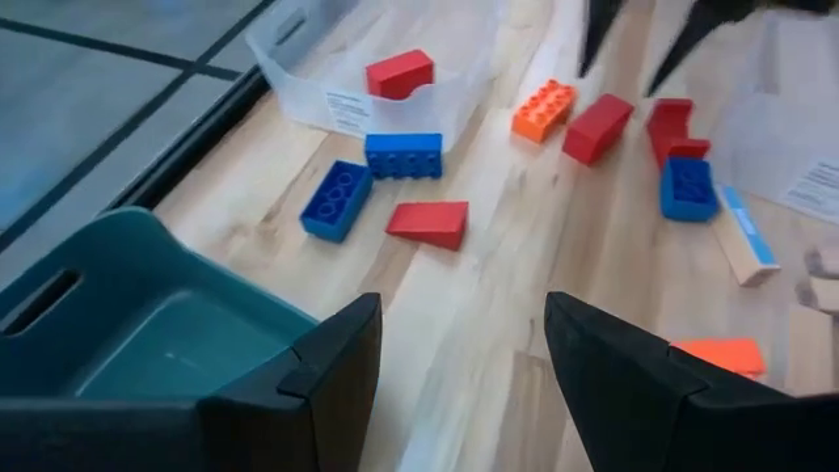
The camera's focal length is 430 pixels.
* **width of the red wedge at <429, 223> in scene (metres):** 0.032
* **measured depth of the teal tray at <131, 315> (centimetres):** 28.9
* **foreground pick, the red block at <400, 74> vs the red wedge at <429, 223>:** red wedge
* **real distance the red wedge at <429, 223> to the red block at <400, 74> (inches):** 6.3
